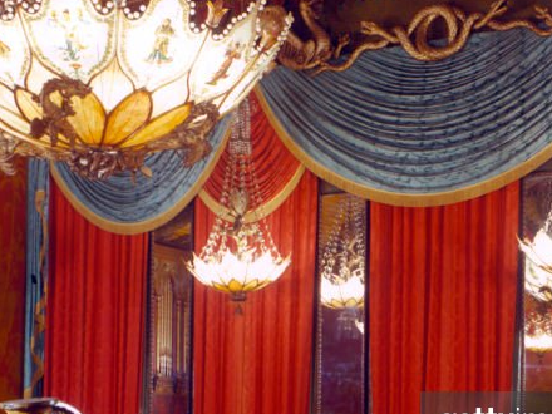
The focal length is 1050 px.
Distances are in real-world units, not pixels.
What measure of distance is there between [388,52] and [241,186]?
6.45ft

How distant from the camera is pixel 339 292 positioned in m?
9.81

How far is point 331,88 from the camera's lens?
9.62 m

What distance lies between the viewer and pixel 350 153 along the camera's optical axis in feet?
30.9

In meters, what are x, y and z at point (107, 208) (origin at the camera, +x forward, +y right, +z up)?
(10.80, -1.72, -0.02)

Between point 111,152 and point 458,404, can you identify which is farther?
point 458,404

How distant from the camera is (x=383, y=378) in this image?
30.9 feet

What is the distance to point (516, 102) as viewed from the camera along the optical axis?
28.9 ft

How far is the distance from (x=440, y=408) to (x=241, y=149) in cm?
302

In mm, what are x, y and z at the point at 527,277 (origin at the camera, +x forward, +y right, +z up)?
(9106, 2190, -617)

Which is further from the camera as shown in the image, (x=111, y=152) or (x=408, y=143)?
(x=408, y=143)

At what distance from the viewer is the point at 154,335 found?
35.9 feet

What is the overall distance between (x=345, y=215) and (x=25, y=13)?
6.21 m

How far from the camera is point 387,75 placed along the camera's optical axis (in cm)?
941

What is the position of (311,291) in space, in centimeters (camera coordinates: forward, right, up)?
(989, 34, -80)

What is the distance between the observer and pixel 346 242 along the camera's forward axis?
10.0 m

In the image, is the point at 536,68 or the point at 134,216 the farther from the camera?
the point at 134,216

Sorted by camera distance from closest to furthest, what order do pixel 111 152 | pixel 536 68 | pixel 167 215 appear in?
1. pixel 111 152
2. pixel 536 68
3. pixel 167 215

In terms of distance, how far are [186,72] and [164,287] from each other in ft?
22.2

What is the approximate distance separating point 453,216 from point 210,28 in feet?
17.2

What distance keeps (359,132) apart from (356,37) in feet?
3.05

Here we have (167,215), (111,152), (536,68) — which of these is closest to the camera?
(111,152)

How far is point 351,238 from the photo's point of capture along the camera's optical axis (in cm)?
1003
